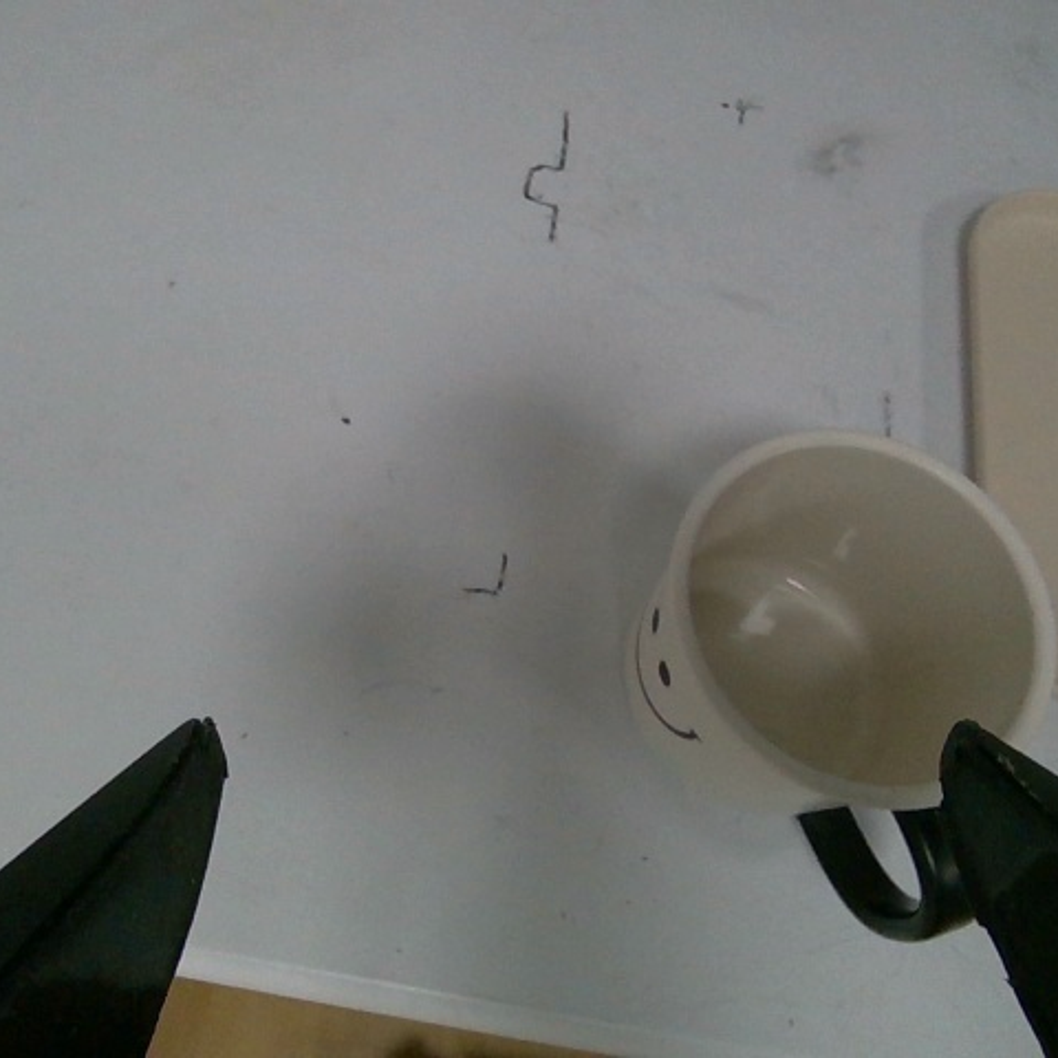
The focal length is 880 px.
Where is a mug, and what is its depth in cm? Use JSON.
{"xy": [849, 605], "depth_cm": 29.5}
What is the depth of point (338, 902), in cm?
25.8
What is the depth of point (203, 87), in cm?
37.6
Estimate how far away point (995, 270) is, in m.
0.359
